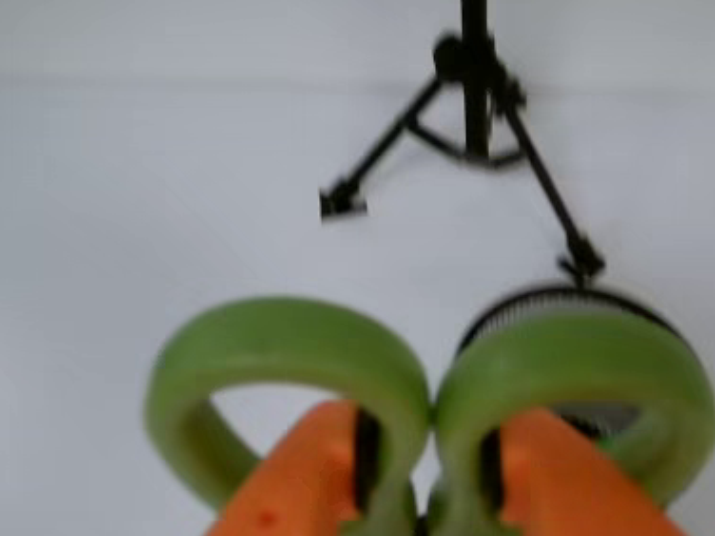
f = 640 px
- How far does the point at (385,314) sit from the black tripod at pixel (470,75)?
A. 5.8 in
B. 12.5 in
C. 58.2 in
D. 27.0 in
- A
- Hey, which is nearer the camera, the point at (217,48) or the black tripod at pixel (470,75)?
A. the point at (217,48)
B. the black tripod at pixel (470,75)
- B
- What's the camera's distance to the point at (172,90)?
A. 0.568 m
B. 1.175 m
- A
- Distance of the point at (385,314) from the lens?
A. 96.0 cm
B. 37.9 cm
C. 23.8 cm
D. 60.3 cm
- B
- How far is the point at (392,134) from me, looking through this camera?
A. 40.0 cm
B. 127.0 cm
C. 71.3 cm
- A
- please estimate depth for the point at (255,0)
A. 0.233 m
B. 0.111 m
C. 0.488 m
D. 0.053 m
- C
